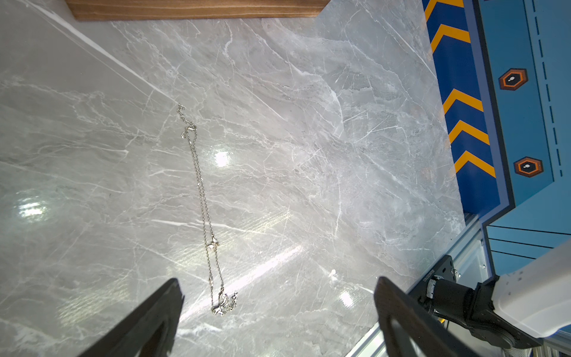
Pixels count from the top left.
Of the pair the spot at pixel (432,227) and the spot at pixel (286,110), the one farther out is the spot at pixel (432,227).
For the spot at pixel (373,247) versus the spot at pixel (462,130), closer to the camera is the spot at pixel (373,247).
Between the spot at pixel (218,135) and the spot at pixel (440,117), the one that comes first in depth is the spot at pixel (218,135).
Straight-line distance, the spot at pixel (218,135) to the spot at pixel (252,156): 4.7 centimetres.
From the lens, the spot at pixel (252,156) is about 25.1 centimetres away.
